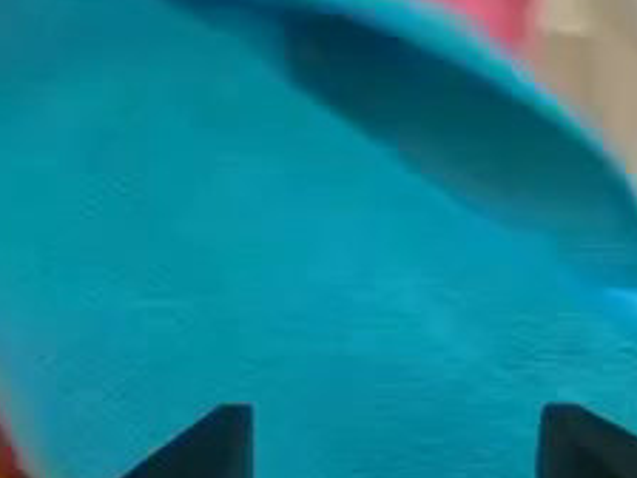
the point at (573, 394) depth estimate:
0.162m
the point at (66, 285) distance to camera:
0.164m
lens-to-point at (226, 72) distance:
0.190m
